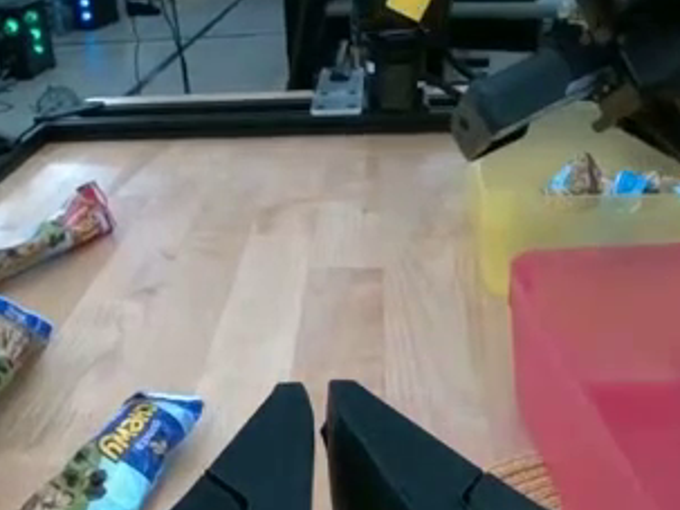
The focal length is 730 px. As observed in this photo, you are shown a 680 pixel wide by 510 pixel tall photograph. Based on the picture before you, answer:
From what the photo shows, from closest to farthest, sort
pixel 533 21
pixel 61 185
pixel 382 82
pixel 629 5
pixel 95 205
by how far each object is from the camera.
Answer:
pixel 629 5, pixel 95 205, pixel 61 185, pixel 382 82, pixel 533 21

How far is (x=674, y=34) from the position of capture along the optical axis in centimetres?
27.8

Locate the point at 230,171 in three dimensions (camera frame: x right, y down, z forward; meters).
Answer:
(-0.103, -0.076, 0.664)

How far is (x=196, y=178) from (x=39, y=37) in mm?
3795

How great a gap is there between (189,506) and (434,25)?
726mm

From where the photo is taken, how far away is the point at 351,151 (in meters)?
0.703

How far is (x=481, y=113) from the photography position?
0.273 meters

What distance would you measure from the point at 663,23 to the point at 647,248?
0.372 ft

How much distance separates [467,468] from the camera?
0.256 ft

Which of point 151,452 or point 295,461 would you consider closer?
point 295,461

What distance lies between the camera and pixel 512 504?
70 mm

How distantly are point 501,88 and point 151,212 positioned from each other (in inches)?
14.72

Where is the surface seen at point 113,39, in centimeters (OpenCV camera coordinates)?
(-147.5, -139.6, 458.5)

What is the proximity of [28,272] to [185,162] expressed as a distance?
23.2cm

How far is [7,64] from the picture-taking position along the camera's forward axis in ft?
12.836

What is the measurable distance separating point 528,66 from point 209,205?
0.360 metres

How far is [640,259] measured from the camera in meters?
0.357

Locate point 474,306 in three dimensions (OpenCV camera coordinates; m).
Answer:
(0.077, 0.031, 0.443)

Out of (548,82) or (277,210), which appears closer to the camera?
(548,82)

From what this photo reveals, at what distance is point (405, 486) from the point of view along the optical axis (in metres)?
0.073

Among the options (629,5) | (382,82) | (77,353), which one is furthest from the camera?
(382,82)

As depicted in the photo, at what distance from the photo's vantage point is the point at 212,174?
66.0 cm

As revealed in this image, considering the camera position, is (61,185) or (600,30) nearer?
(600,30)
